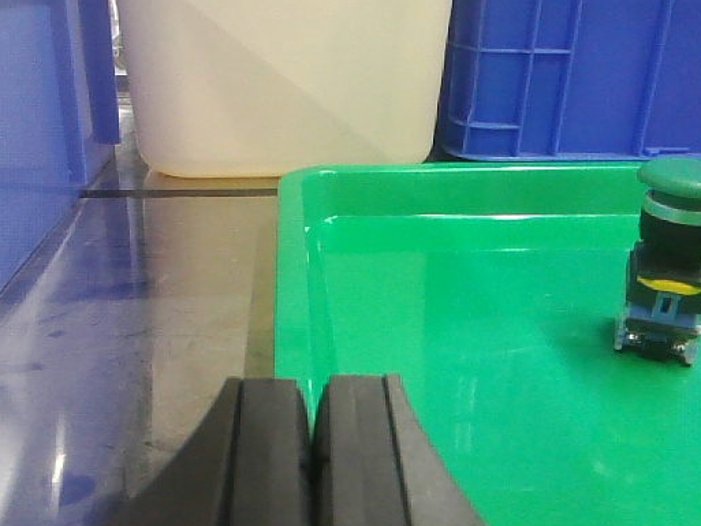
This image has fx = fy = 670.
Prompt: Locate the green tray with one point.
Response: x=301, y=227

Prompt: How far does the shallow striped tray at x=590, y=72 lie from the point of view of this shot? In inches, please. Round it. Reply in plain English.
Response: This photo doesn't show any shallow striped tray.

